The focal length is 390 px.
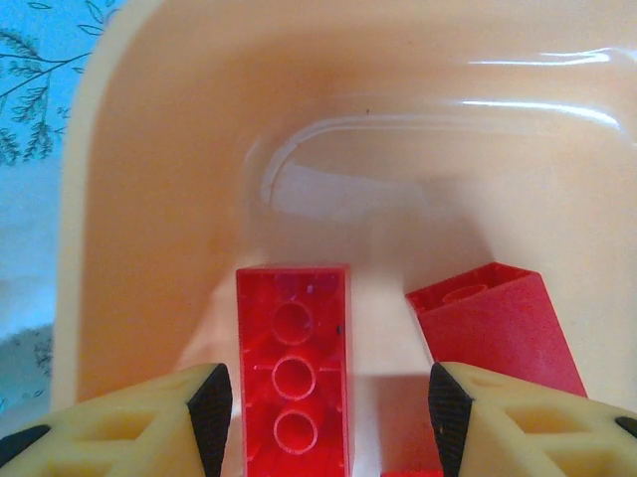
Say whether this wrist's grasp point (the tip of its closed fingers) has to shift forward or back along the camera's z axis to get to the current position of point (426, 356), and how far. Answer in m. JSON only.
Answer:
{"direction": "forward", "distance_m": 0.034}

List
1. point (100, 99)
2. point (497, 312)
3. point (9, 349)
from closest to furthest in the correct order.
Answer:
point (100, 99)
point (497, 312)
point (9, 349)

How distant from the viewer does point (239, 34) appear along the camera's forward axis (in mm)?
88

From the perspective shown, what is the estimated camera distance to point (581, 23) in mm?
90

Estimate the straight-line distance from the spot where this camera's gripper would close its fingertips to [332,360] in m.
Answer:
0.013

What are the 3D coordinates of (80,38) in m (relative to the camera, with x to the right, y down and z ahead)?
(-0.089, -0.074, 0.141)

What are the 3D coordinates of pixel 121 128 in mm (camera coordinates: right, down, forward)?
(-41, -23, 79)

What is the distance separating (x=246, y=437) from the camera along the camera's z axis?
0.108m

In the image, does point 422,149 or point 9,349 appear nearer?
point 422,149

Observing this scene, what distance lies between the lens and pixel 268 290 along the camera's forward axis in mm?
109

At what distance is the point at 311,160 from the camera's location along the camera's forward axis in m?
0.127

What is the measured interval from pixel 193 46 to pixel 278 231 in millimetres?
63

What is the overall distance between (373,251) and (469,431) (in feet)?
0.218

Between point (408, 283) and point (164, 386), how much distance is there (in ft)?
0.260

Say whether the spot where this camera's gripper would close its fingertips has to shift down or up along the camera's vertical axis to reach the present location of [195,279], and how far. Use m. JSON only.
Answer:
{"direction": "up", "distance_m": 0.022}

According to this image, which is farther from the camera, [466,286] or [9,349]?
[9,349]

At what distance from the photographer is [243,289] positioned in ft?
0.356

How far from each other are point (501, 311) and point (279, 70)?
8.7 centimetres

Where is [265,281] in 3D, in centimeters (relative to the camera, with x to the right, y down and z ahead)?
(-1.6, 1.2, 10.9)

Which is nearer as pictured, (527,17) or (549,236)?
(527,17)

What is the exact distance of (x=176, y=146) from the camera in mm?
97

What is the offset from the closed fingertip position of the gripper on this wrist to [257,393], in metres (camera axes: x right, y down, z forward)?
(-0.020, 0.009, 0.015)

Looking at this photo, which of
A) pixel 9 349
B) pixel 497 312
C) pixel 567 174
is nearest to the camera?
pixel 497 312

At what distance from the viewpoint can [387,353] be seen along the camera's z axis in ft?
0.422

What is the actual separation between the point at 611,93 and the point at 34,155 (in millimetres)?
196

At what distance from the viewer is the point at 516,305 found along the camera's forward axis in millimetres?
93
